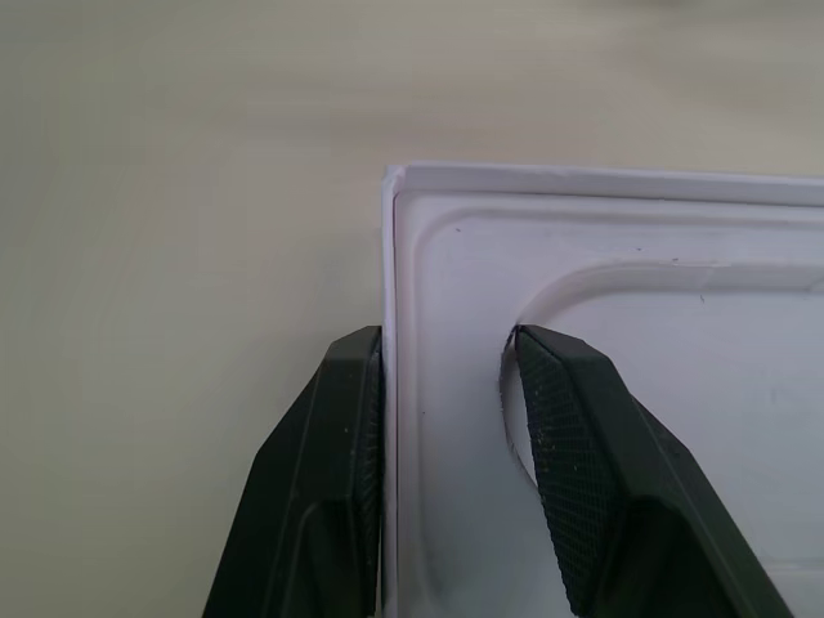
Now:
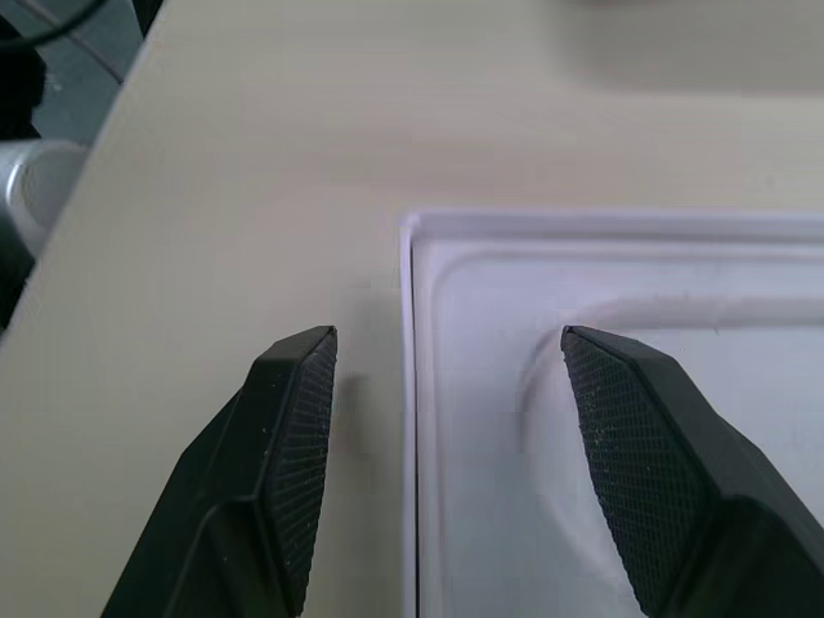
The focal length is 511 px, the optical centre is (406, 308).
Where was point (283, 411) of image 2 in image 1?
on the gripper
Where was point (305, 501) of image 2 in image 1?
on the gripper
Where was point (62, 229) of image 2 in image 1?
out of view
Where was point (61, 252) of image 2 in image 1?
out of view
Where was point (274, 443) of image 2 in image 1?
on the gripper
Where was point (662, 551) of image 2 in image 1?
on the gripper
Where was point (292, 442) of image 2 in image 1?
on the gripper
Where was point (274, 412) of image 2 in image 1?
on the gripper
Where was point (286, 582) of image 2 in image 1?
on the gripper
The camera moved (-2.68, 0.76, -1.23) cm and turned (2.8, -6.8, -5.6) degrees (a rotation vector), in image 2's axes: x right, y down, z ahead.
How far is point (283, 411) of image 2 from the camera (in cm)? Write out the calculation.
In image 1: it moves with the camera, so can't triangulate
Estimated depth ≈ 6.7 cm
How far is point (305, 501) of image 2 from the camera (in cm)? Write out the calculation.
In image 1: it moves with the camera, so can't triangulate
Estimated depth ≈ 7.1 cm
